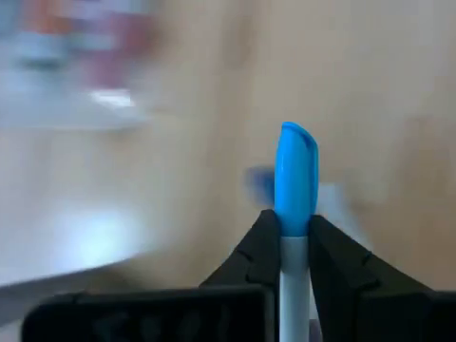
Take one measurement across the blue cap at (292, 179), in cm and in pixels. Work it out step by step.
Actual size ≈ 1.4 cm
Endpoints: (275, 179), (317, 179)
Apparent size = 317 - 275 = 42 px
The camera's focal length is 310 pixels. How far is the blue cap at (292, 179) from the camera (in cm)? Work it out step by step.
Distance from the camera = focal length · actual size / apparent size = 310 · 1.4 / 42 = 10.3 cm
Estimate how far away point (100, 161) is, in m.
0.236
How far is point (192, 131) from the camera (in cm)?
20.2
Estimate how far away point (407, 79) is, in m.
0.152
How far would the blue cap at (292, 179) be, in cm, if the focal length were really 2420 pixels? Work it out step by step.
Distance from the camera = focal length · actual size / apparent size = 2420 · 1.4 / 42 = 80.7 cm
